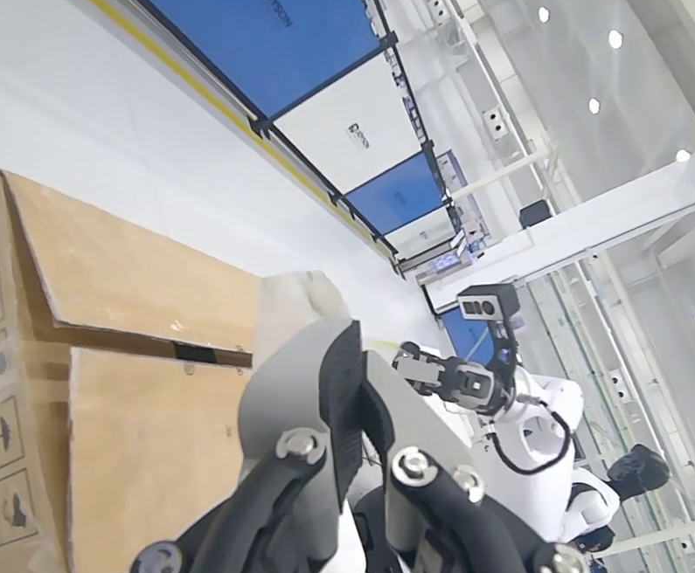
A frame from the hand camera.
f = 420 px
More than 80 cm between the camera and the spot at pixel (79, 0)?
yes

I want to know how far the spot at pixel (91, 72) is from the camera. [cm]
181.5 cm

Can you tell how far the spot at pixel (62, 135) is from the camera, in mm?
1506 mm

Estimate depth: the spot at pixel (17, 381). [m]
0.208 m

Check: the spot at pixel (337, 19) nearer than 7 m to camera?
yes

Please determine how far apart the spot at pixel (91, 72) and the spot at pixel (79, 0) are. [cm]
43.0 cm

